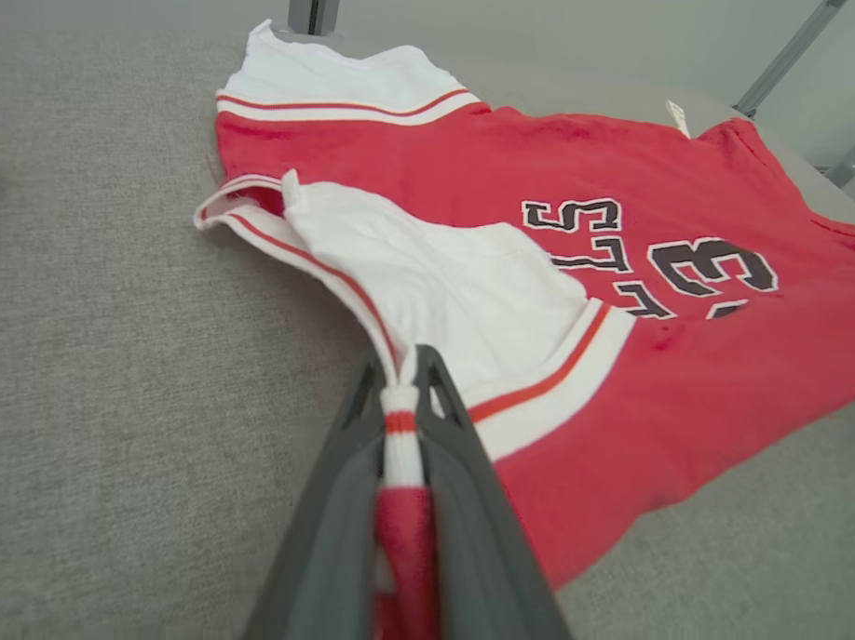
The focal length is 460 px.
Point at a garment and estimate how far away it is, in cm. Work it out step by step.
Position in the image: (658, 315)
Edge pixels: (217, 103), (788, 432)
Size in the image = sqrt((788 - 217)^2 + (432 - 103)^2) = 659 px
True size: about 29.3 cm
Depth = focal length * true size / size in the image = 460 * 29.3 / 659 = 20.5 cm
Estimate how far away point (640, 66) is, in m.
0.839
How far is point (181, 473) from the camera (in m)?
0.127
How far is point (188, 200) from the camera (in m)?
0.182
